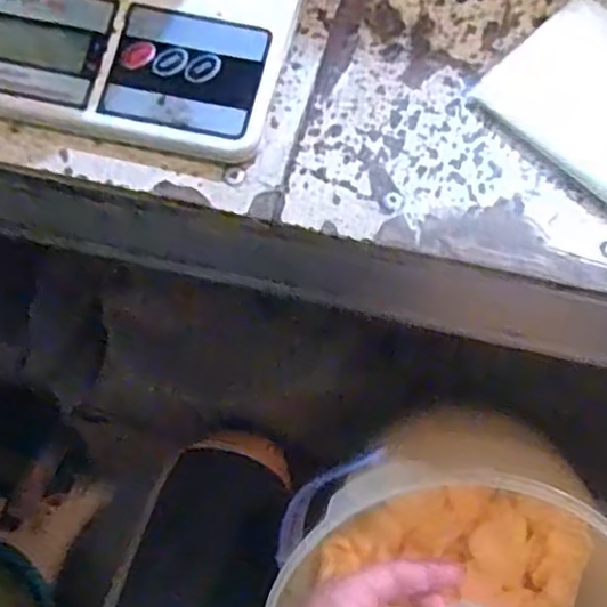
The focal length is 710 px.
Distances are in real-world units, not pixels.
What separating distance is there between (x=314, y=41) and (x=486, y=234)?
0.133 metres

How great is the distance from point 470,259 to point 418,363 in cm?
36.1

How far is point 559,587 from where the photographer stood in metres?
0.538

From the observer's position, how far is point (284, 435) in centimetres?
64.2

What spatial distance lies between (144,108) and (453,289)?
10.17 inches

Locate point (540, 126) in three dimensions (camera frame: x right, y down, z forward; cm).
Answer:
(11.4, -8.3, 33.4)

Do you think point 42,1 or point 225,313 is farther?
point 225,313

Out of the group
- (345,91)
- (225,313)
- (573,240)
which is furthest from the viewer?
(225,313)

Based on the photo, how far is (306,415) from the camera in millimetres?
637

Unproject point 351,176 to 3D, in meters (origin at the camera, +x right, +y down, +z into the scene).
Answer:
(0.025, -0.057, 0.335)

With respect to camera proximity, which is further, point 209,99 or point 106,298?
point 106,298

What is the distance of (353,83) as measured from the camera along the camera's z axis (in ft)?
1.161

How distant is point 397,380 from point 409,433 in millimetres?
76

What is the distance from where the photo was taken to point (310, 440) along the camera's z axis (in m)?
0.641

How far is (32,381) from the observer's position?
81.5 cm

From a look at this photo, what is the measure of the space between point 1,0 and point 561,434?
0.549 m

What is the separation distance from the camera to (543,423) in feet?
2.162

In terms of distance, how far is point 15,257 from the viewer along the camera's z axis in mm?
745

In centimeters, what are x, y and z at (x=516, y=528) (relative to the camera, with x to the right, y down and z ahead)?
(18.2, 19.2, 56.8)

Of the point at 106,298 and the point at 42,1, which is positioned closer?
the point at 42,1

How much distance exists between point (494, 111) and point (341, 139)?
2.92 inches

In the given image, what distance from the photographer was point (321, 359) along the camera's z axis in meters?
0.636

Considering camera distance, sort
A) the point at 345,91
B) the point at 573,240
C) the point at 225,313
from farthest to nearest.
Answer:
the point at 225,313
the point at 345,91
the point at 573,240
